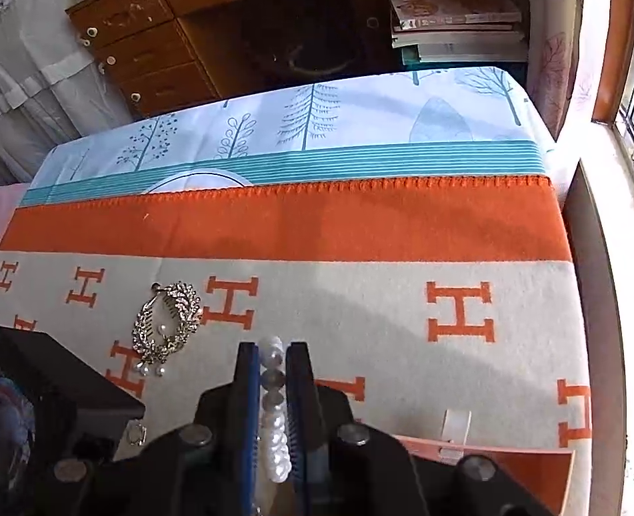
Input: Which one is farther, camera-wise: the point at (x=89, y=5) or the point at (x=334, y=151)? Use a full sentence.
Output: Comparing the point at (x=89, y=5) with the point at (x=334, y=151), the object at greater depth is the point at (x=89, y=5).
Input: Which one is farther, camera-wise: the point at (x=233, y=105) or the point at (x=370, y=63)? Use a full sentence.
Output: Comparing the point at (x=233, y=105) with the point at (x=370, y=63), the object at greater depth is the point at (x=370, y=63).
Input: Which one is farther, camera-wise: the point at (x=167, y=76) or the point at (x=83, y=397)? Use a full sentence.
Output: Comparing the point at (x=167, y=76) with the point at (x=83, y=397), the object at greater depth is the point at (x=167, y=76).
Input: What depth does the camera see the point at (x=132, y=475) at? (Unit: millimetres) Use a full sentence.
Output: From where the picture was taken, the point at (x=132, y=475) is about 65 mm away.
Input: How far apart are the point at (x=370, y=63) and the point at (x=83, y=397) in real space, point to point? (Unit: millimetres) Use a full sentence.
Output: As the crow flies, the point at (x=370, y=63) to the point at (x=83, y=397) is 1094 mm.
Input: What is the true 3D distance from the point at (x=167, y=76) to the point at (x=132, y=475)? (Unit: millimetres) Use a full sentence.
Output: In the real scene, the point at (x=167, y=76) and the point at (x=132, y=475) are separated by 1311 mm, point to point.
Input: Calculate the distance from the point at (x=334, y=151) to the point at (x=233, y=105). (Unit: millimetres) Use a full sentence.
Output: From the point at (x=334, y=151) to the point at (x=233, y=105) it is 163 mm.
